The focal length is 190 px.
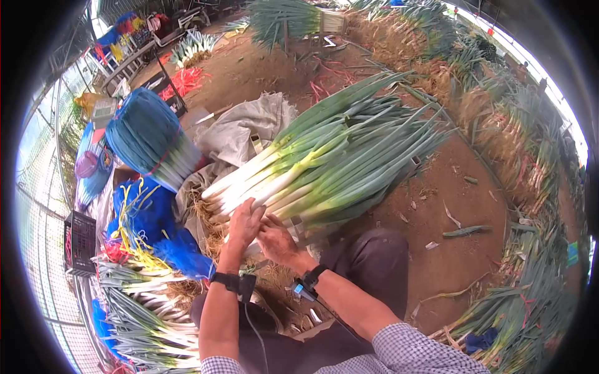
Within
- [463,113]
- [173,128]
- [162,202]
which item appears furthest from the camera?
[463,113]

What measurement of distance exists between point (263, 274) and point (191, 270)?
0.34 metres

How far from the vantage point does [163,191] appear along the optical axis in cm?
80.2

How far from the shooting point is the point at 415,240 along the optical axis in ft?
2.78

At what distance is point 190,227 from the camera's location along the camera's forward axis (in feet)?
2.57

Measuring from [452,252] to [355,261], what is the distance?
2.518 feet

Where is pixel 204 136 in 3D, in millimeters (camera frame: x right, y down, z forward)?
(-587, -319, 938)

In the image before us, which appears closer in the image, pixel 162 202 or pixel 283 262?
pixel 283 262

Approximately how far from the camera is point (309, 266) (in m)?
0.43

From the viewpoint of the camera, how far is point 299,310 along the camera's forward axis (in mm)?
705

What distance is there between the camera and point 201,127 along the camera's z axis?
3.161 feet

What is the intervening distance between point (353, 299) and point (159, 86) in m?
1.41

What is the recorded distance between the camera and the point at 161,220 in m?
0.75

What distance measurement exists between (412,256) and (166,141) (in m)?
1.23

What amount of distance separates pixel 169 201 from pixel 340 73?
1.53m

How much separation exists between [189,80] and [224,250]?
5.962 feet

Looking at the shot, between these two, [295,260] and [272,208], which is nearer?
[295,260]

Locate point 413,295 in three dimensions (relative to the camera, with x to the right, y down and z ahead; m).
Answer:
(0.512, 0.496, 0.733)

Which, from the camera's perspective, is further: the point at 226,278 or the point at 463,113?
the point at 463,113

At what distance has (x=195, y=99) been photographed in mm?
1256

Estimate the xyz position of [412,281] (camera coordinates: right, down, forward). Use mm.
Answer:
(504, 431, 763)

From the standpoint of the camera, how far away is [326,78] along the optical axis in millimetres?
1312

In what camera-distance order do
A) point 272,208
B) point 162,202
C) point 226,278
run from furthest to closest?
1. point 162,202
2. point 272,208
3. point 226,278
